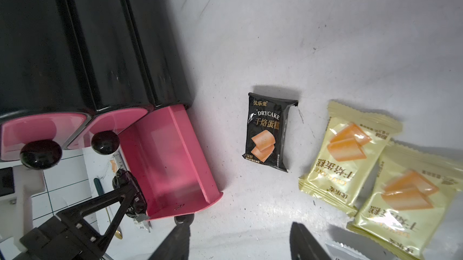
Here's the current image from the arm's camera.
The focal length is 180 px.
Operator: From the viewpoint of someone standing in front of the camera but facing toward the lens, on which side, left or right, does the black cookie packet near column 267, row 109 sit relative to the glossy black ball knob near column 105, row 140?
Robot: Left.
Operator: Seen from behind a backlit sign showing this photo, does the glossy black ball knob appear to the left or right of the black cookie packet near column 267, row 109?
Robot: Right.
